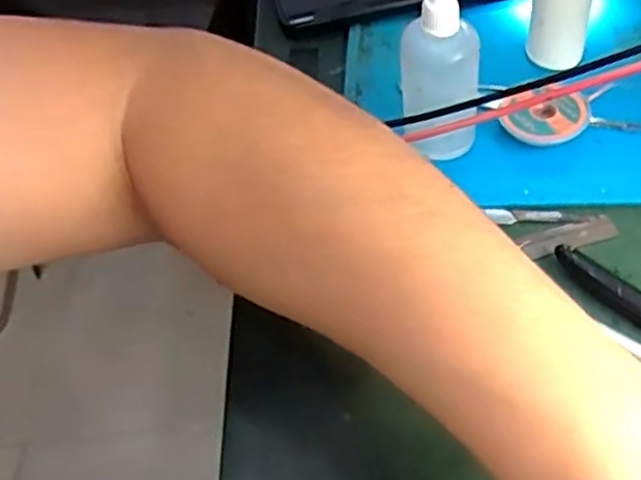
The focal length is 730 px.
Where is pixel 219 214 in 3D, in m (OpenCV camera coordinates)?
(-0.028, -0.007, 0.224)

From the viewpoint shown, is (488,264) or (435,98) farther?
(435,98)

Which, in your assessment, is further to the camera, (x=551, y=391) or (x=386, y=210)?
(x=386, y=210)

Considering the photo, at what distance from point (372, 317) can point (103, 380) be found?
3.718ft

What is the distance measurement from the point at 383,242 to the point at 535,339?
0.159ft

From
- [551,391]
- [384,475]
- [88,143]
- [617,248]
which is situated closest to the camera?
[551,391]

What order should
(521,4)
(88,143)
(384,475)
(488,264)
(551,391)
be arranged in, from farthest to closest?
(521,4)
(384,475)
(88,143)
(488,264)
(551,391)

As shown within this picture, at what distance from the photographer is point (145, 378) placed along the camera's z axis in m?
1.263

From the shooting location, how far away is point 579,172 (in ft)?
1.104

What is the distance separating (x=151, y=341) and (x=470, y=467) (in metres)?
1.070

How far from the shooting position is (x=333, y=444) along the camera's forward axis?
10.71 inches

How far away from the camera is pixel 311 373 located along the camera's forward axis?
29.0 cm

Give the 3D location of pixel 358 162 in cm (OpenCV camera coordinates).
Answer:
(1.2, -2.2, 21.3)

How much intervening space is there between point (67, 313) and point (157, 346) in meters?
0.145

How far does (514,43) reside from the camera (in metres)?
0.399

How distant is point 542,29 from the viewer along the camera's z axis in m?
0.372

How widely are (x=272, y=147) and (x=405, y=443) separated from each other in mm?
123

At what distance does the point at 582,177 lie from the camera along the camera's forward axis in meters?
0.334

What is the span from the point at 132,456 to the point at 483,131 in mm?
1036

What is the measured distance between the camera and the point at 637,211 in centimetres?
32.0

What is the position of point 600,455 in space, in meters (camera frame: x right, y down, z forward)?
(0.064, 0.050, 0.157)

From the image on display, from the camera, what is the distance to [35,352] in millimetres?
1257

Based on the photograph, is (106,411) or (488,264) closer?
(488,264)
